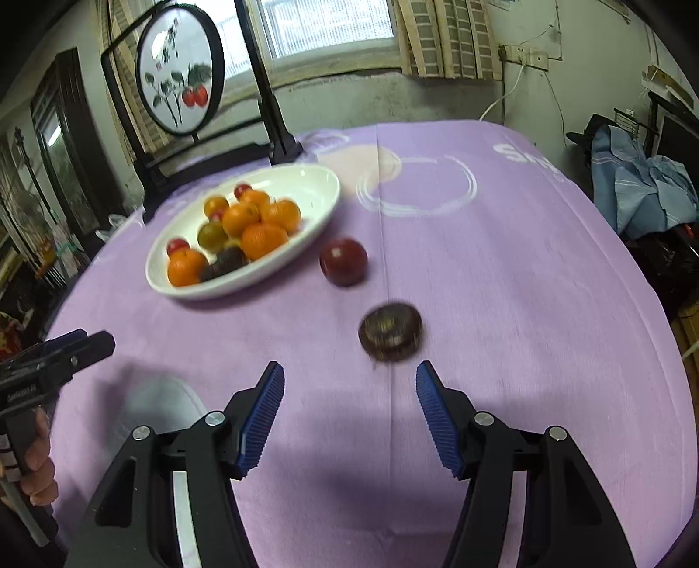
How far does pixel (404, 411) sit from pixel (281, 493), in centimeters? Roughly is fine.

Roughly 9cm.

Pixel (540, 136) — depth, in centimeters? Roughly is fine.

Roughly 76cm.

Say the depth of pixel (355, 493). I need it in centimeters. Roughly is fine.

Roughly 12cm.

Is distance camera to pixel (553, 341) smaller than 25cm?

Yes.

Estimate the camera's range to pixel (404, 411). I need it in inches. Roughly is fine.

Roughly 6in.

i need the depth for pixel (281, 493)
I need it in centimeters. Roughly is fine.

Roughly 12cm.

